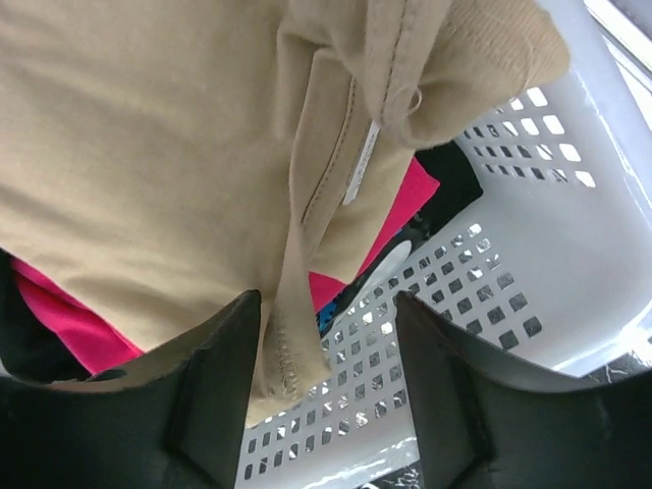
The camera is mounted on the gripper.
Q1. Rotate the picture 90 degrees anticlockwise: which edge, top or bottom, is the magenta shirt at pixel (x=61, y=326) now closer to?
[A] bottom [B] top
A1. [A]

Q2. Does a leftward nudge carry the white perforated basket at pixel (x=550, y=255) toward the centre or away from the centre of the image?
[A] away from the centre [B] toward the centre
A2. [B]

